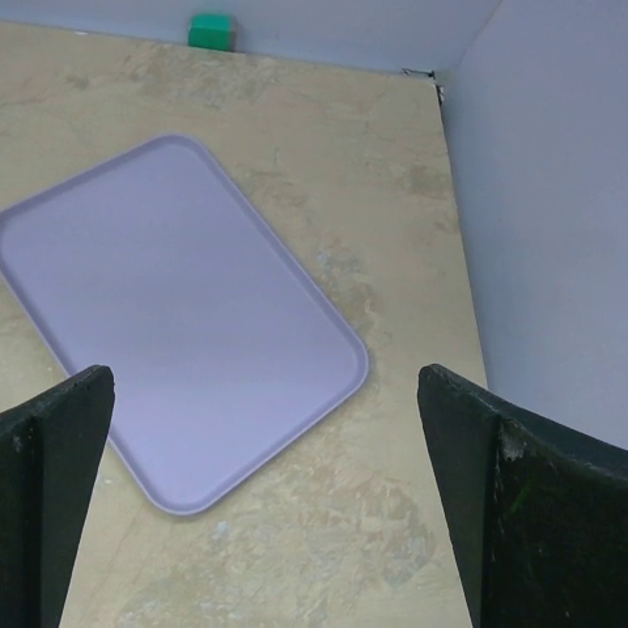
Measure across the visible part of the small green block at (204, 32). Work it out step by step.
Actual size ≈ 4.8 cm
Endpoints: (189, 32), (233, 32)
Size in pixels = 233 - 189 = 44 px
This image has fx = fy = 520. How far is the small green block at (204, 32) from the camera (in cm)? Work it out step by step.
Distance from the camera = focal length · actual size / size in pixels = 520 · 4.8 / 44 = 56.7 cm
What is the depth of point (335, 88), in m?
0.581
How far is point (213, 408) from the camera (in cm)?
42.6
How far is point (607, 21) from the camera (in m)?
0.390
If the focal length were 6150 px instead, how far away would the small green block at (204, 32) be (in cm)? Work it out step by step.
Distance from the camera = focal length · actual size / size in pixels = 6150 · 4.8 / 44 = 670.9 cm
